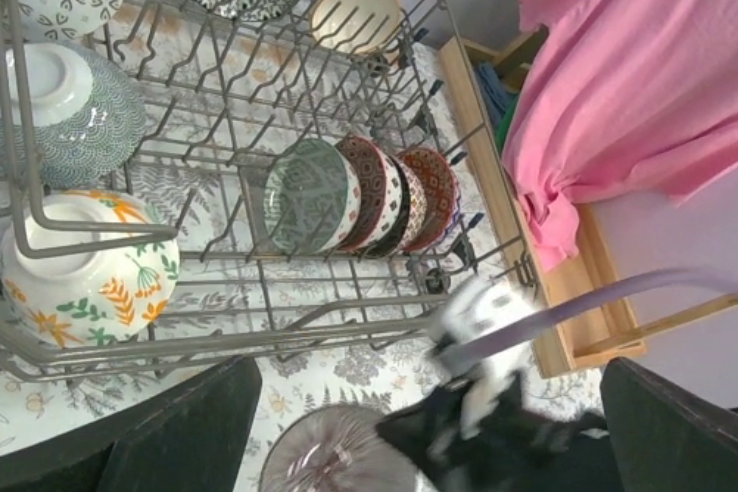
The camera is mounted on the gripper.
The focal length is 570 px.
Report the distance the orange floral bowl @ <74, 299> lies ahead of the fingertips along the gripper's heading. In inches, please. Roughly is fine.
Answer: 6 inches
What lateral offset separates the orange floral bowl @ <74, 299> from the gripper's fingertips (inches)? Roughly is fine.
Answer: left by 9 inches
